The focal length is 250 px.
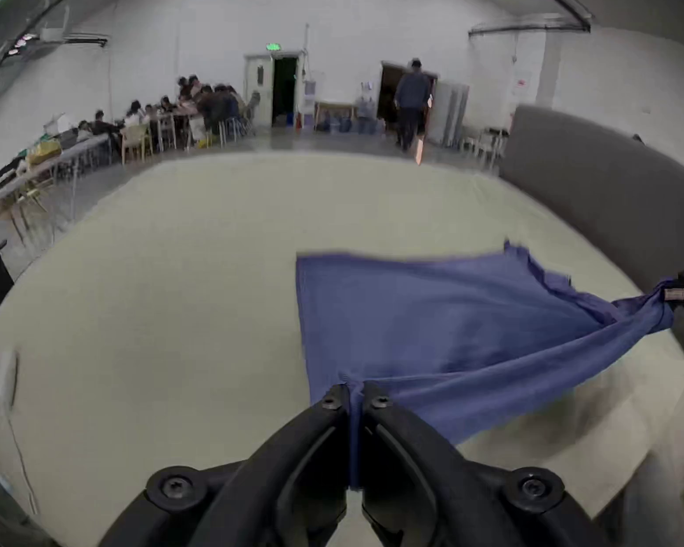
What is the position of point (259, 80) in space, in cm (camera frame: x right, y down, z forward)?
(-216.2, -499.0, 499.0)

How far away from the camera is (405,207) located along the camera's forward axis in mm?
678

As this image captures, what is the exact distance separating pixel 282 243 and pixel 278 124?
7.110 meters

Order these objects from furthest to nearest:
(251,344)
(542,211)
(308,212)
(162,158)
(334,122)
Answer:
(334,122) → (162,158) → (542,211) → (308,212) → (251,344)

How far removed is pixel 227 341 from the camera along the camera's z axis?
0.965 ft

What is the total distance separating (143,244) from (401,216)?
63.6 cm

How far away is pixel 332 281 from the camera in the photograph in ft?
1.265

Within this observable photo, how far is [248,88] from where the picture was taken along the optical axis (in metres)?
5.062

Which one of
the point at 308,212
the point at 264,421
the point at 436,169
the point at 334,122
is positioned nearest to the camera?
the point at 264,421

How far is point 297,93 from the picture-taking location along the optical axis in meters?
5.271

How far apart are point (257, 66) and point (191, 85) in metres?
1.923

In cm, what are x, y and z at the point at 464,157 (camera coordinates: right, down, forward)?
(280.0, -268.4, 492.3)

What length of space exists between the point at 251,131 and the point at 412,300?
20.918 feet

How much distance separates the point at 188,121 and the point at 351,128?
12.268ft

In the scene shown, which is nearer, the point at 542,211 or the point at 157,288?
the point at 157,288

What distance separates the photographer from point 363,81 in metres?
5.317

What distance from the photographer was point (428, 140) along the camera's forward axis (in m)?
6.361

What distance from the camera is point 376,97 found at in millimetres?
5613

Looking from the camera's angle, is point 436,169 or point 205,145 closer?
point 436,169

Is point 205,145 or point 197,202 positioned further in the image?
point 205,145

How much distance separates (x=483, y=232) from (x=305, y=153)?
902 millimetres

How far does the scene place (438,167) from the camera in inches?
47.23

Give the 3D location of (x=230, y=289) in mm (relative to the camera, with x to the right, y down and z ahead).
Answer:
(-175, 24, 370)
